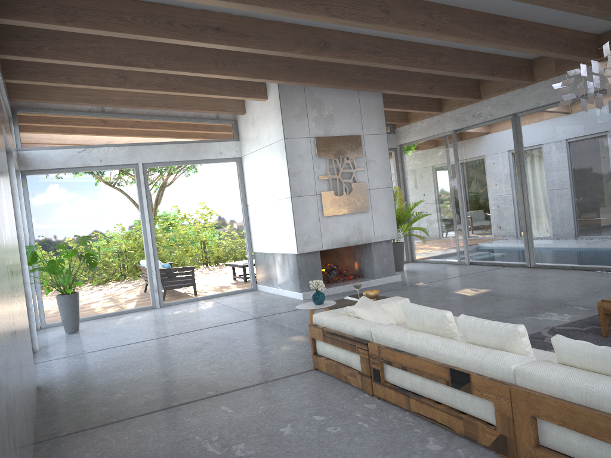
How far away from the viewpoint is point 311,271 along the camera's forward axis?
29.5 ft

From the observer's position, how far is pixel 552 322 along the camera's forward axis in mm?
5524

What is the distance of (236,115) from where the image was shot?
34.6 ft

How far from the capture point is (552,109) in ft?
28.5

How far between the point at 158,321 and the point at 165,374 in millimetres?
3261

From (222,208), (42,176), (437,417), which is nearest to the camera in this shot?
(437,417)

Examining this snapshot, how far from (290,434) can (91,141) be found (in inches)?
297

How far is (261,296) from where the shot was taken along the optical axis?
9.75 metres

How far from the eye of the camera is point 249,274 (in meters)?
10.6

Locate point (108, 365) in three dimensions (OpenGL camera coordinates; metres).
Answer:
(-2.19, -1.52, -5.89)

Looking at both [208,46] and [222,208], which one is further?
[222,208]

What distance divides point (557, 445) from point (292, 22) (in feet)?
19.0

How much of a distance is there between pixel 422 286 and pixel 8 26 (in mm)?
6899

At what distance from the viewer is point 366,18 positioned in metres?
5.91

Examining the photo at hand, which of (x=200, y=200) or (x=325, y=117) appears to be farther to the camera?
(x=200, y=200)

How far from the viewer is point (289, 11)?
18.0 ft

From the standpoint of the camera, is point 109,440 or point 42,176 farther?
point 42,176

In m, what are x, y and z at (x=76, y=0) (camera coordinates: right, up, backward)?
(-2.45, 2.45, -5.67)

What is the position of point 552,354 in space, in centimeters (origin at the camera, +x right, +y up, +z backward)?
(163, -83, -350)

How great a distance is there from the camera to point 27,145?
8929 millimetres

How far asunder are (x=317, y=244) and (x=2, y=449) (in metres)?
6.99

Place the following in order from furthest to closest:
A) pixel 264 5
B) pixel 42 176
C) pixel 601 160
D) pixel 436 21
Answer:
1. pixel 42 176
2. pixel 601 160
3. pixel 436 21
4. pixel 264 5

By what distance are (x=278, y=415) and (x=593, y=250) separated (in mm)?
6594
